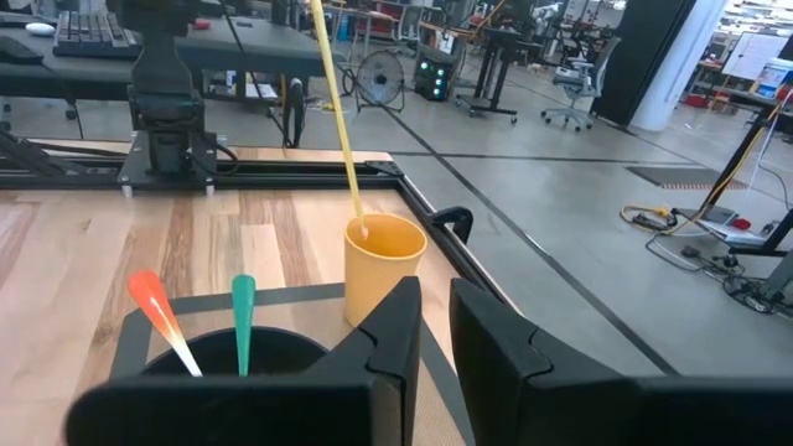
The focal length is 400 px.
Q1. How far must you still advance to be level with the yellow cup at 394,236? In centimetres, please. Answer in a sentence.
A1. Ignoring sideways offset, the yellow cup at 394,236 is ahead of the fingertips along the gripper's pointing direction by 29.3 centimetres.

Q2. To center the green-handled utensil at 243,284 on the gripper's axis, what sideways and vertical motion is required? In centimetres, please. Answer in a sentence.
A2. In the gripper's frame, pointing the fingers straight at the green-handled utensil at 243,284 calls for a shift of 12.6 centimetres to the left and 9.2 centimetres down.

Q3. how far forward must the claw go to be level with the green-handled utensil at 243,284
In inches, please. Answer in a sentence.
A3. The fingertips would draw even with the green-handled utensil at 243,284 after a forward move of 6.7 inches.

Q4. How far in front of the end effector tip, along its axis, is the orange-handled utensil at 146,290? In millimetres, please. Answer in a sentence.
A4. The approach depth from the fingertips to the orange-handled utensil at 146,290 is about 145 millimetres.

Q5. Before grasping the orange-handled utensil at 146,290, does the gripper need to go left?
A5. Yes

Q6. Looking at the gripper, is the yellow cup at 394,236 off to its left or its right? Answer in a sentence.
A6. To line up with the yellow cup at 394,236, the gripper must shift left.

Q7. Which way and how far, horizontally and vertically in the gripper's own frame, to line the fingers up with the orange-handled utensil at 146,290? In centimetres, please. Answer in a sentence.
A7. The in-plane displacement from the gripper axis to the orange-handled utensil at 146,290 amounts to 18.3 centimetres to the left and 8.3 centimetres down.

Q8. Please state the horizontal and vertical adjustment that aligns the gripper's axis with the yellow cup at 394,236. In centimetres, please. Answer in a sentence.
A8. In the gripper's own frame, pointing the fingers straight at the yellow cup at 394,236 calls for a shift of 1.4 centimetres to the left and 10.2 centimetres down.

